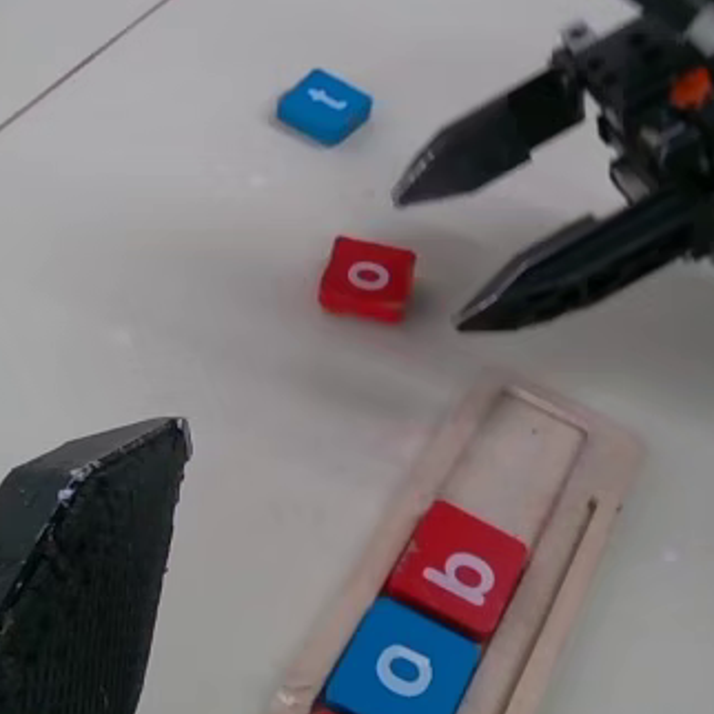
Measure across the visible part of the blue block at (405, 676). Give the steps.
Actual size ~ 3.1 cm
Edges: (349, 647), (457, 704)
Apparent size = sqrt((457 - 349)**2 + (704 - 647)**2) = 122 px
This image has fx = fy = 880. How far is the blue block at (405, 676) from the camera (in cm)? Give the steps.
Distance from the camera = focal length * actual size / apparent size = 880 * 3.1 / 122 = 22.4 cm
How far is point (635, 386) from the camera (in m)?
0.303
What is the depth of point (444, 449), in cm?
27.3
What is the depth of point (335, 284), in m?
0.300
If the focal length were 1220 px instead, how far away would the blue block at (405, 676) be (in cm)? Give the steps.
Distance from the camera = focal length * actual size / apparent size = 1220 * 3.1 / 122 = 31.0 cm
